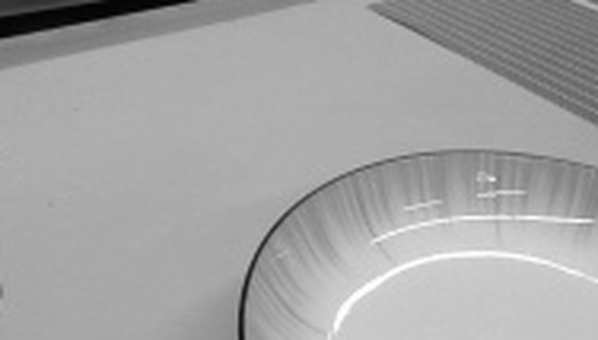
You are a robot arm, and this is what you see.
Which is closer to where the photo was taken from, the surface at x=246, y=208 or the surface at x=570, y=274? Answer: the surface at x=570, y=274
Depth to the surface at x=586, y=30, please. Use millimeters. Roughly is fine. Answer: 506 mm
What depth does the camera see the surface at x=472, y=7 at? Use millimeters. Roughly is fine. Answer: 542 mm
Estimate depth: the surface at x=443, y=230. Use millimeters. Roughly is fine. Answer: 276 mm
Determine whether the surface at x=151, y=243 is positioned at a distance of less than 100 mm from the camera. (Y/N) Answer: N
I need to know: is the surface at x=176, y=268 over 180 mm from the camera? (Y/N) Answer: Y
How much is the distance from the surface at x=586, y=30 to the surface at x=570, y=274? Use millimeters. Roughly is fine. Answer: 295 mm
